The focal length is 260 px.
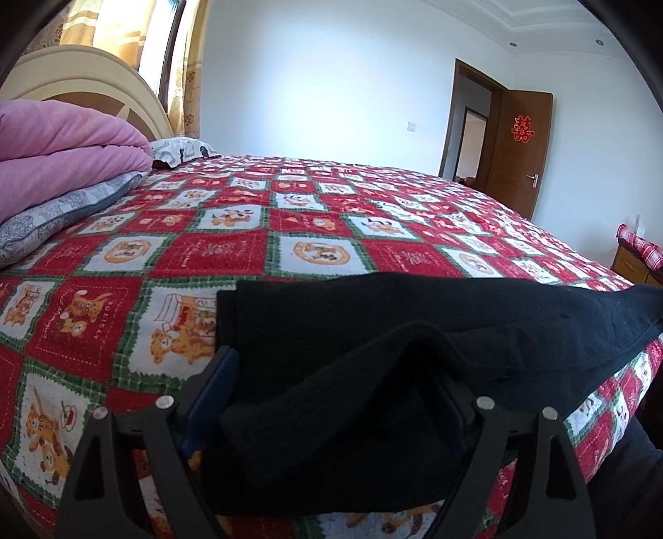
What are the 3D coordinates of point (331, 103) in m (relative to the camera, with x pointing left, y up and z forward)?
(-0.066, 1.638, 1.901)

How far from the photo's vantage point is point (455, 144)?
146.12 inches

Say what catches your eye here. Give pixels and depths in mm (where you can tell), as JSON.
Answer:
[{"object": "wooden cabinet", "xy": [634, 257]}, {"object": "brown door", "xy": [518, 145], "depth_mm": 1918}, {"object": "folded pink quilt", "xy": [62, 145]}]

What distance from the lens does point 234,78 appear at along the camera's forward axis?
62.84 inches

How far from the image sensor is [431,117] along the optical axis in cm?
207.2

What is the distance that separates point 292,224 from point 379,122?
2381 millimetres

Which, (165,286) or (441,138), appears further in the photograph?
(441,138)

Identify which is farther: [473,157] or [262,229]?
[473,157]

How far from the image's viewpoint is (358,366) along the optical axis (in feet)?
0.295

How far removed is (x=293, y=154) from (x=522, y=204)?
249.3cm

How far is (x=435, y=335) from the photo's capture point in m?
0.091

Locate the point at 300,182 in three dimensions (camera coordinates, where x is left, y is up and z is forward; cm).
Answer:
(5.7, 23.5, 55.9)

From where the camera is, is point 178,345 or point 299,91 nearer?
point 178,345

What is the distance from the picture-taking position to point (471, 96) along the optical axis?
3.084 m

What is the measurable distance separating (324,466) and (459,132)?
16.851 feet

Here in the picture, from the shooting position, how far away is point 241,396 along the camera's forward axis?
0.094 m

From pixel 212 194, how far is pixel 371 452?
45.3cm

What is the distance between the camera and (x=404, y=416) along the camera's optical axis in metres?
0.097
